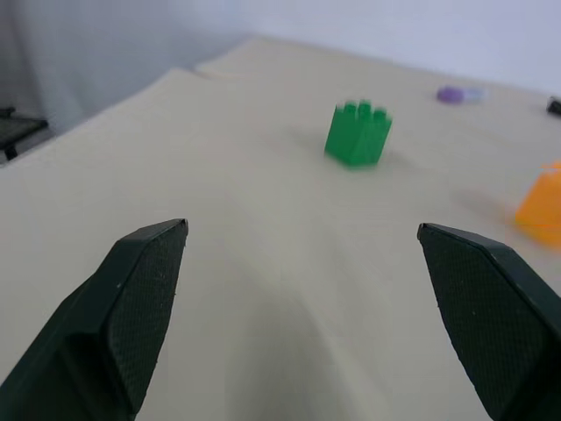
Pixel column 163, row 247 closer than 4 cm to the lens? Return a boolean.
false

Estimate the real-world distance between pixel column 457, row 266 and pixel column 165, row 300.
around 7.1 cm

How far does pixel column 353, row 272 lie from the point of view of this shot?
around 15.9 cm

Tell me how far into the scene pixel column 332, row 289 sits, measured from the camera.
around 15.0 cm

